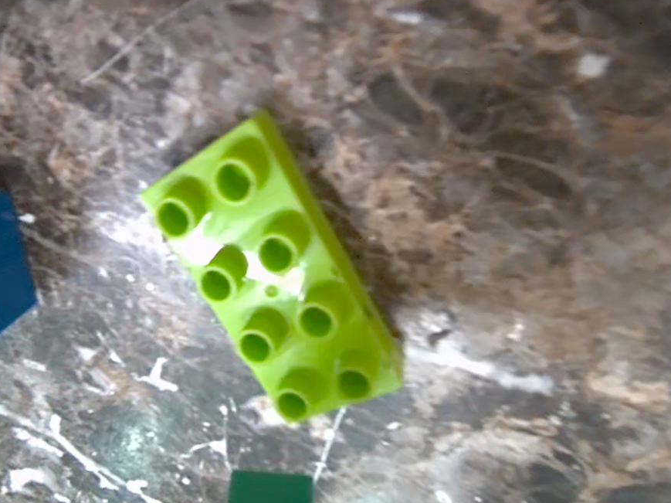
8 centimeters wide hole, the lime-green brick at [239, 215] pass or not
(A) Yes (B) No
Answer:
(A) Yes
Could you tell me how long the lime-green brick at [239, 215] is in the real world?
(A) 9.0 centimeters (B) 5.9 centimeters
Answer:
(B) 5.9 centimeters
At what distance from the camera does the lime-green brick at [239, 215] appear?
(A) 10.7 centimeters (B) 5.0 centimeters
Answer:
(A) 10.7 centimeters
